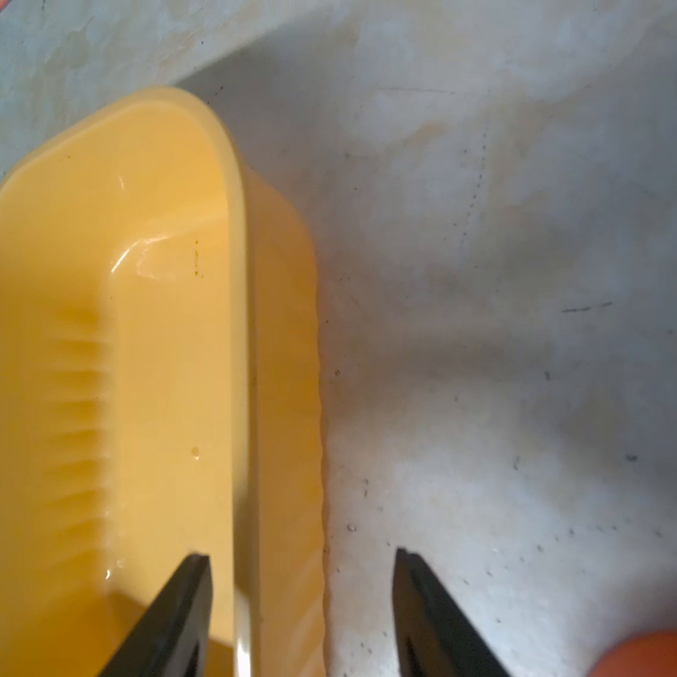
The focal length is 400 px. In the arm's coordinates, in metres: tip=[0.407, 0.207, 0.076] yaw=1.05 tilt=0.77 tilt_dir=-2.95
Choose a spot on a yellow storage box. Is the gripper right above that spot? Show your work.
Yellow storage box: at (142, 412)
Spot straight below the gripper: (379, 509)
Error right in the picture ≈ -0.125 m
Error up in the picture ≈ 0.030 m
Picture right, in the arm's axes = (cos(yaw), sin(yaw)) = (cos(1.05), sin(1.05)) = (0.498, 0.867)
Picture up, in the arm's axes = (-sin(yaw), cos(yaw)) = (-0.867, 0.498)
Move = error right × picture right + error up × picture up = -0.125 × (0.498, 0.867) + 0.030 × (-0.867, 0.498) = (-0.088, -0.093) m
New position = tip + move = (0.407, 0.207) + (-0.088, -0.093) = (0.319, 0.114) m
Length of the move = √((-0.088)² + (-0.093)²) = 0.128 m
Lined up (within 0.02 m)? 0.128 ≥ 0.02, so no
